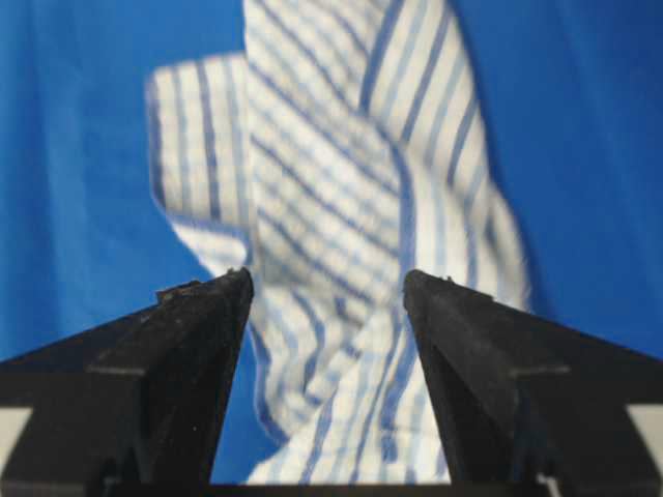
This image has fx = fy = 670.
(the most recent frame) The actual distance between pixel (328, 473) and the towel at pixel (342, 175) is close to 14 centimeters.
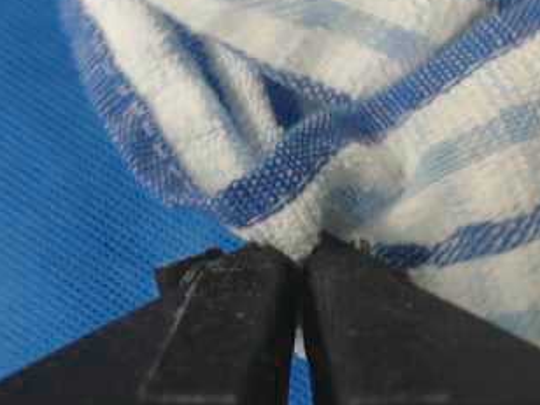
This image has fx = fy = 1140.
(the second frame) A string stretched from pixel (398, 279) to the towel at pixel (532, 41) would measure 4 centimeters.
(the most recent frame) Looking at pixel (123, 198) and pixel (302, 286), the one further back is pixel (123, 198).
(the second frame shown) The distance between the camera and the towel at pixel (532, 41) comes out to 15 centimeters.
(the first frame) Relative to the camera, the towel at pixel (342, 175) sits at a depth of 32 centimeters.
